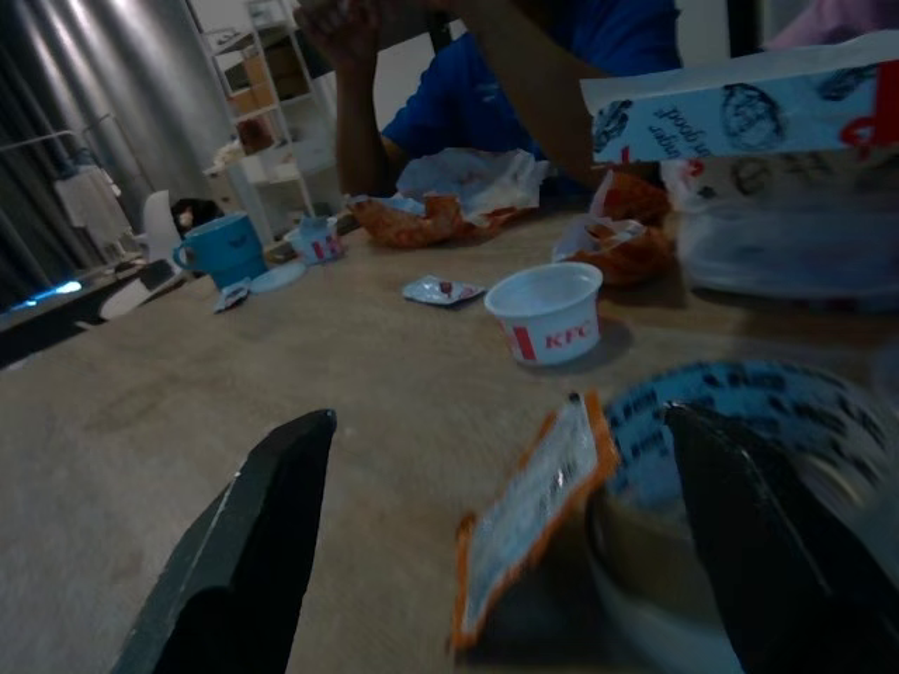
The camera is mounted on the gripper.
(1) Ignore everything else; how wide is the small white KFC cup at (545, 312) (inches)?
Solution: 2
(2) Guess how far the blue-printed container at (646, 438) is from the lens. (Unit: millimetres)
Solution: 185
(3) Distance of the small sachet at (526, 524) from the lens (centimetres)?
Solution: 18
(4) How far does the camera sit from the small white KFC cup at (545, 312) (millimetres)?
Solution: 307
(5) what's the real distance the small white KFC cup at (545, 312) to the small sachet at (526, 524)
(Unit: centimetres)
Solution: 15
